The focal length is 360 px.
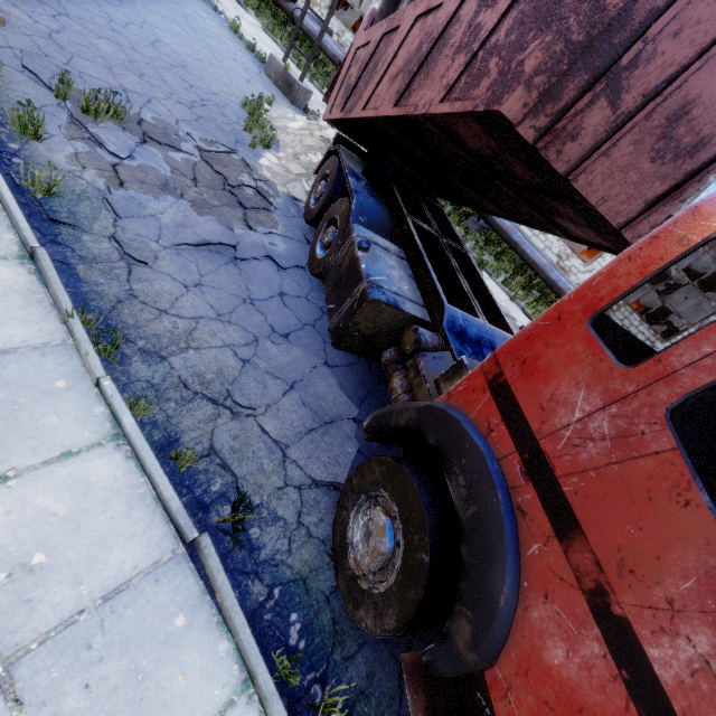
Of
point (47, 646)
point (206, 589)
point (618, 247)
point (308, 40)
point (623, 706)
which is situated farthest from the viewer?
point (308, 40)

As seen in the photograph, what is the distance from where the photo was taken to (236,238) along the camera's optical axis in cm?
498

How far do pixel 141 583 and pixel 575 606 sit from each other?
258 centimetres

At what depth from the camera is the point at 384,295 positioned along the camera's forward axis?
3611 millimetres

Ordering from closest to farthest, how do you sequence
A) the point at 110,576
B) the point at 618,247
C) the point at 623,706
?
the point at 623,706 < the point at 110,576 < the point at 618,247

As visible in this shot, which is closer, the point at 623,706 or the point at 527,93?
the point at 623,706

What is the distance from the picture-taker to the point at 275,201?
6.69m

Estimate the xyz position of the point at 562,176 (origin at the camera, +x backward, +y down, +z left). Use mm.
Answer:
(-3234, -1642, -1845)

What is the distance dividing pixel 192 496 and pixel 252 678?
131 cm

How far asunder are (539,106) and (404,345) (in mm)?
2245

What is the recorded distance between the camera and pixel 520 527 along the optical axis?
182cm

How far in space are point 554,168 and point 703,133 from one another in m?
1.21

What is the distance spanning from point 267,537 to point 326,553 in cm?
57

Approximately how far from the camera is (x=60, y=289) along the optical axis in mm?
3176

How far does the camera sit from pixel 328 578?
3125mm

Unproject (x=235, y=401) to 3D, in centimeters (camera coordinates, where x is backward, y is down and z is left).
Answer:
(-357, 43, 122)

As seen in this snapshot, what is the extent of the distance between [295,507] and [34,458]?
6.58 feet

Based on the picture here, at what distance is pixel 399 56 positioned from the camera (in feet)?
15.4

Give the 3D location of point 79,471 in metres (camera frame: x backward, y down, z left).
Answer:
(-2.58, 0.82, 2.01)

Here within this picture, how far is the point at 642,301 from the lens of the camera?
58.1ft

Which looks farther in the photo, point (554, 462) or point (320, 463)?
point (320, 463)

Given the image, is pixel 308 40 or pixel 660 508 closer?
pixel 660 508

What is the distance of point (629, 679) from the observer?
134cm
